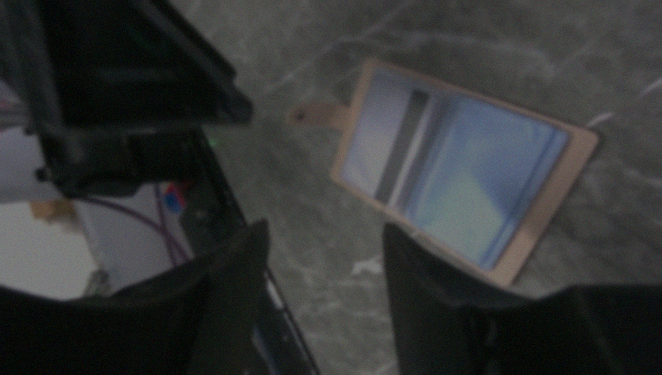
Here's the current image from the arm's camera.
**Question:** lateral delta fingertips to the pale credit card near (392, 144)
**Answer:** 4.6 cm to the right.

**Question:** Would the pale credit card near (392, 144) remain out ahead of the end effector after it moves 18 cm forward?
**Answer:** No.

